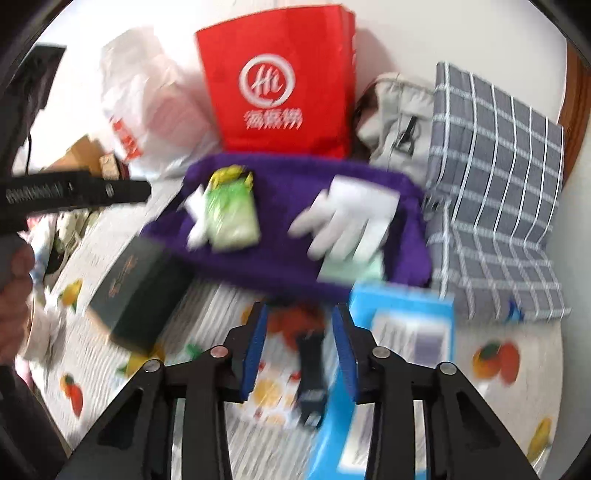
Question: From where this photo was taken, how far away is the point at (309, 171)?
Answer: About 330mm

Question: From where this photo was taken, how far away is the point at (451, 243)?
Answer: About 209mm

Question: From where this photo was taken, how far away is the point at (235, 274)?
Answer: About 216mm

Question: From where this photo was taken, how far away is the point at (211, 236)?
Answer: About 255mm

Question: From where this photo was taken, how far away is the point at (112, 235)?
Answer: About 316mm

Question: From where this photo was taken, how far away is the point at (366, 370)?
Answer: About 70mm

